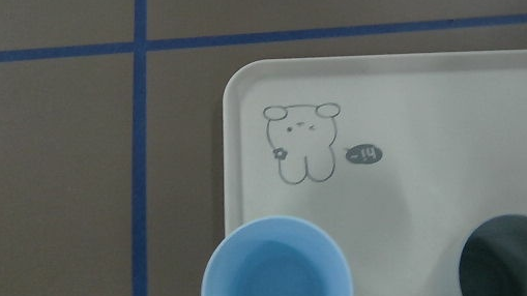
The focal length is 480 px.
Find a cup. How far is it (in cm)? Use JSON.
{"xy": [277, 278], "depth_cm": 32.2}
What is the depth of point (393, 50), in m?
0.41
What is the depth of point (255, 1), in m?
0.42
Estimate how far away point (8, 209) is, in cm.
33.0
